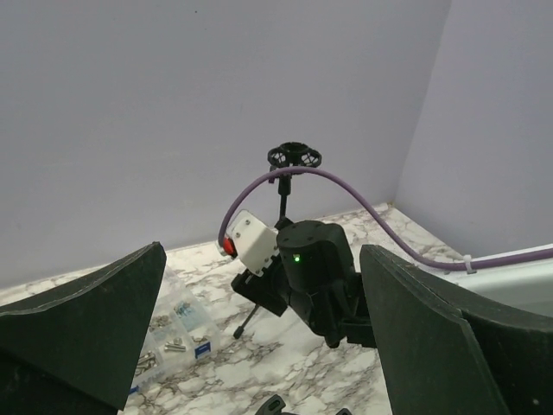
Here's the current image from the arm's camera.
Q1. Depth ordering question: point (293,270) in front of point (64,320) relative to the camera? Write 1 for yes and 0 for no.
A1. 0

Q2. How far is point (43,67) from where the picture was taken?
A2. 52.2 cm

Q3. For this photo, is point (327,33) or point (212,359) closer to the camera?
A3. point (212,359)

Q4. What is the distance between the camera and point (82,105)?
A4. 57.2 cm

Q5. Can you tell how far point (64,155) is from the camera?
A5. 59.8 cm

